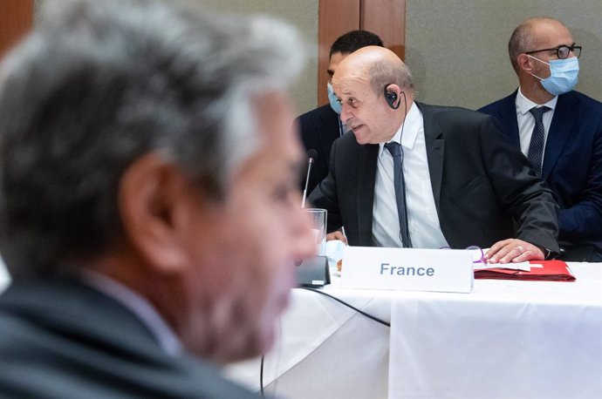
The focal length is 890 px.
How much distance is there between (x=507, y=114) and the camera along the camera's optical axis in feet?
11.5

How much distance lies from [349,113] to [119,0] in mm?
2406

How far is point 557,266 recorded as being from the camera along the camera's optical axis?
2086 mm

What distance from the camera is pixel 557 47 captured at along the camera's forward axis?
3.62 metres

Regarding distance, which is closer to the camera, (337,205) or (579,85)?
(337,205)

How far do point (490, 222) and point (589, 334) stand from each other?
3.60 feet

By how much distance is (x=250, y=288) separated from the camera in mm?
507

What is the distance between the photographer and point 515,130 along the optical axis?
3.45 metres

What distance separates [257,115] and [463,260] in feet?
4.41

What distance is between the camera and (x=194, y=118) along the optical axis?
46 centimetres

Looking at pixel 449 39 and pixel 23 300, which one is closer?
pixel 23 300

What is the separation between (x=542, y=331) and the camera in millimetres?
1657

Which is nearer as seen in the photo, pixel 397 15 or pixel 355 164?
pixel 355 164

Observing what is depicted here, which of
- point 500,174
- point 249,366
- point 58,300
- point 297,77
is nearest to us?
point 58,300

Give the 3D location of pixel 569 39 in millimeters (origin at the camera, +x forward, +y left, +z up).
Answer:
(3641, -1098, 655)

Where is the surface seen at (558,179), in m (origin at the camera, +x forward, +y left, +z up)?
(3.30, -0.96, 0.08)

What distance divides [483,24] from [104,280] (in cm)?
378

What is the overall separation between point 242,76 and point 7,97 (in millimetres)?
122

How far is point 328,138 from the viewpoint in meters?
3.63

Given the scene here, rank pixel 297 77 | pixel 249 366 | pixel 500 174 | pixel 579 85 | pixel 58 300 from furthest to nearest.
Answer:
1. pixel 579 85
2. pixel 500 174
3. pixel 249 366
4. pixel 297 77
5. pixel 58 300

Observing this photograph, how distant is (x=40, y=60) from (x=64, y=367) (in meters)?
0.15

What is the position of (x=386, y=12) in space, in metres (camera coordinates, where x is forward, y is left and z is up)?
(4.05, -0.39, 0.85)

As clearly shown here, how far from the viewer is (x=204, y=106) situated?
459 millimetres
